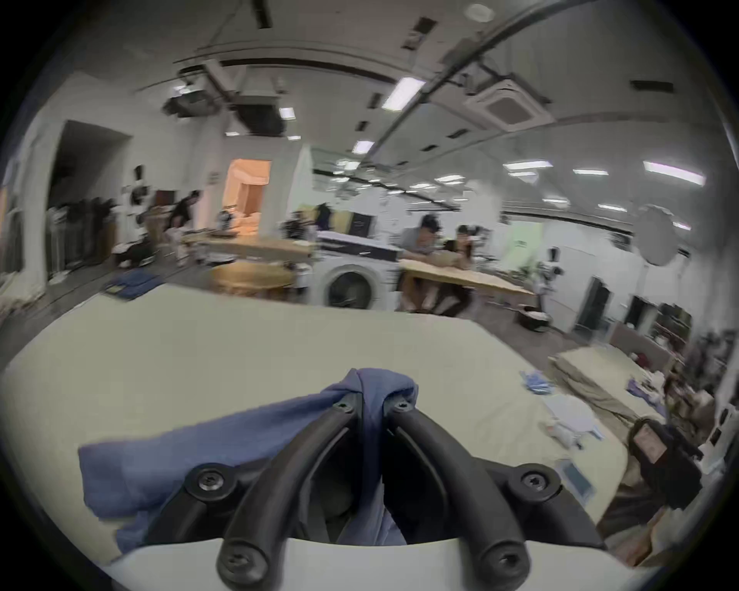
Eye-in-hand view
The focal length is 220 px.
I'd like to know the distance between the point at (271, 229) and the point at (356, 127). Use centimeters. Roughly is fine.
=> roughly 518 centimeters
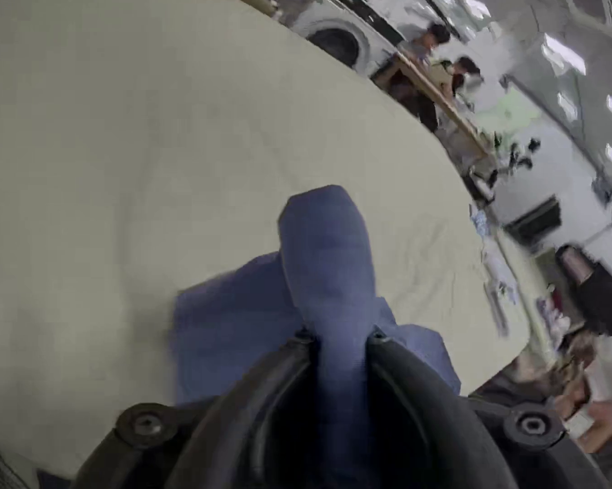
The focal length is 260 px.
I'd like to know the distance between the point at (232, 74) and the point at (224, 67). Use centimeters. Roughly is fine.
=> roughly 2 centimeters
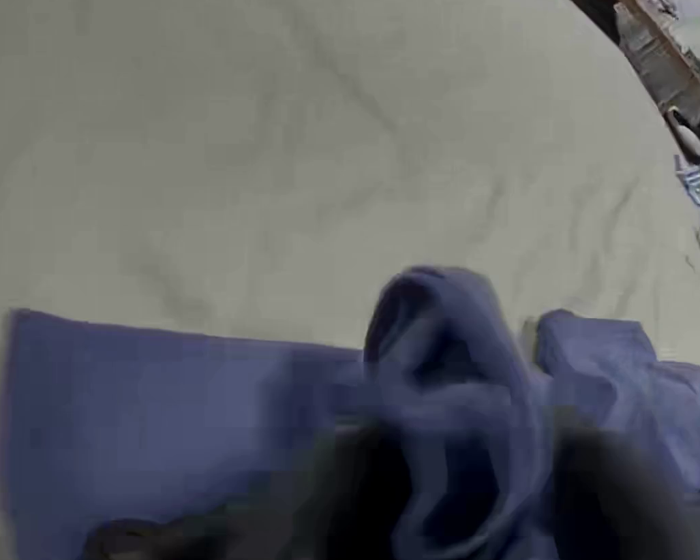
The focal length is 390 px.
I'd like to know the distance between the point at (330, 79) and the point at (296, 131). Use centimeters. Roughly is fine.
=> roughly 5 centimeters
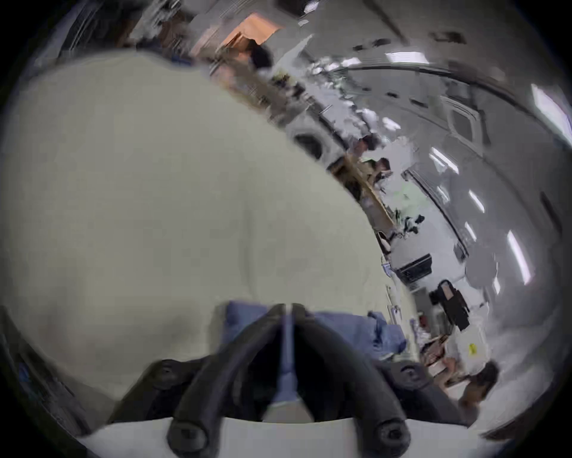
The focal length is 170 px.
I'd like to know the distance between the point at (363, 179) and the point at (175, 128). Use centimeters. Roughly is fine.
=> roughly 189 centimeters
